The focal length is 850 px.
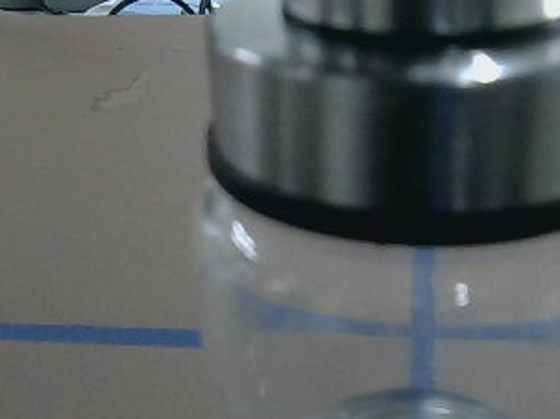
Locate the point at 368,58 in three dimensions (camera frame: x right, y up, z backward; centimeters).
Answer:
(1.0, 1.8, -9.9)

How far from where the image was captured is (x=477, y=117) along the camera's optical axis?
107 millimetres

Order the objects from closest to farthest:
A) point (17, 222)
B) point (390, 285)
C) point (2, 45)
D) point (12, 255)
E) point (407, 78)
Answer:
point (407, 78)
point (390, 285)
point (12, 255)
point (17, 222)
point (2, 45)

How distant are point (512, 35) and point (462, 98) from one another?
0.037 ft

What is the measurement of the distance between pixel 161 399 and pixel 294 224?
0.184 m

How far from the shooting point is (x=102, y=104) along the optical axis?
521mm

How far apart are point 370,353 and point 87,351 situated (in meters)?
0.142

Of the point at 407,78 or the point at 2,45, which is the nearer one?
the point at 407,78

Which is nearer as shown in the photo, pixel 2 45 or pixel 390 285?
pixel 390 285

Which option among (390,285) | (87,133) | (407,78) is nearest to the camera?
(407,78)

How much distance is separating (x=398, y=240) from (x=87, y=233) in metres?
0.280

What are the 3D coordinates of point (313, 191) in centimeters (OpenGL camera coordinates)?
(0.4, 0.2, -11.1)

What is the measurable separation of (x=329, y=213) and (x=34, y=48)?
547 millimetres

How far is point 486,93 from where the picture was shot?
0.104 meters

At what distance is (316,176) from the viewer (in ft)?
0.356

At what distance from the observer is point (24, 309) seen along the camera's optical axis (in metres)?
0.338

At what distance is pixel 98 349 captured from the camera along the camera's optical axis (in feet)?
1.027

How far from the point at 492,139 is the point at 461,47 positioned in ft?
0.056

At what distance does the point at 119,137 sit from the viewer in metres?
0.479

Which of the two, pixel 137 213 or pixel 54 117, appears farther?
pixel 54 117

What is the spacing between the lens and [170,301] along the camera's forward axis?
33.7 centimetres

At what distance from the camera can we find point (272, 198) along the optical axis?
116mm

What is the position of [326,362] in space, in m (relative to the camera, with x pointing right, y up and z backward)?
(0.012, -0.038, -0.211)
